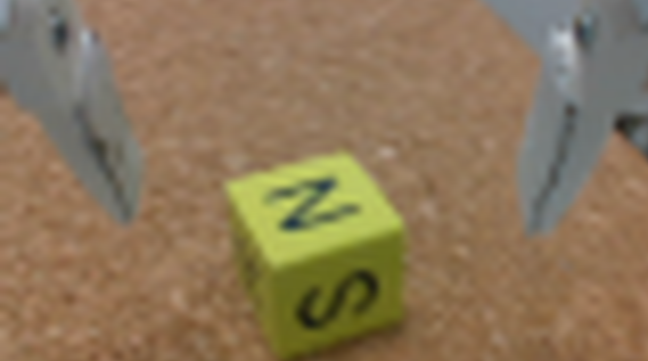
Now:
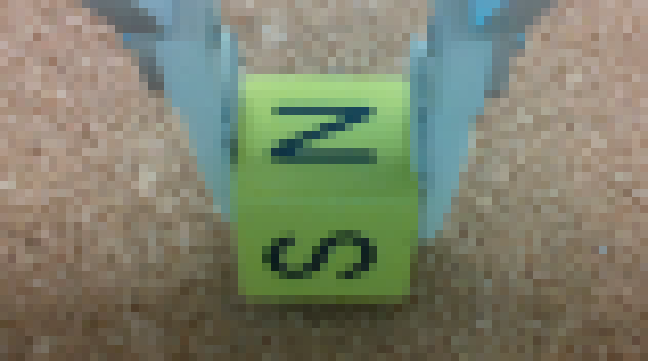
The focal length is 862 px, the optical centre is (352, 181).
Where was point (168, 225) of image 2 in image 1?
[211, 330]
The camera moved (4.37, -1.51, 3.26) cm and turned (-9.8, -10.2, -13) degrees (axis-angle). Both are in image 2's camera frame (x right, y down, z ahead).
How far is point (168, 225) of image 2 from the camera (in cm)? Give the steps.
Same point in image 1: (211, 330)
Lens distortion: small
Corrected for the turn = (211, 330) rotated by (9.8, 10.2, 13) degrees = (353, 164)
Shift in x = 353 - 168 = 185 px
Pixels from centre = 353 - 352 = 1 px
Depth = (focal length * move right - pixels from centre * move ahead) / shift = (862 * 4.37 - 1 * 3.26) / 185 = (3766.94 - 3.26) / 185 = 3763.68 / 185 = 20.3 cm
